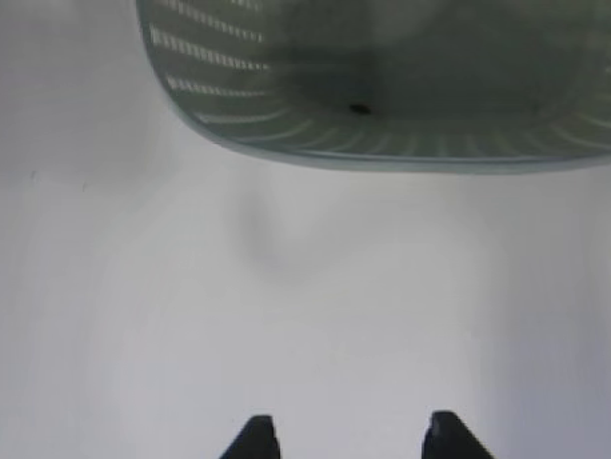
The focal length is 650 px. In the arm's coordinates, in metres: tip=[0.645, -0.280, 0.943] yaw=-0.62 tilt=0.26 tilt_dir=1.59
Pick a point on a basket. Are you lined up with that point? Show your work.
Basket: at (443, 128)
Where the gripper would land: (394, 281)
Error right in the picture ≈ 0.017 m
Error up in the picture ≈ 0.059 m
Picture right, in the arm's axes = (cos(yaw), sin(yaw)) = (cos(-0.62), sin(-0.62)) = (0.814, -0.581)
Picture up, in the arm's axes = (-sin(yaw), cos(yaw)) = (0.581, 0.814)
Move = error right × picture right + error up × picture up = 0.017 × (0.814, -0.581) + 0.059 × (0.581, 0.814) = (0.048, 0.038) m
New position = tip + move = (0.645, -0.280) + (0.048, 0.038) = (0.693, -0.242) m
Length of the move = √(0.048² + 0.038²) = 0.061 m
Lined up (within 0.02 m)? 0.061 ≥ 0.02, so no
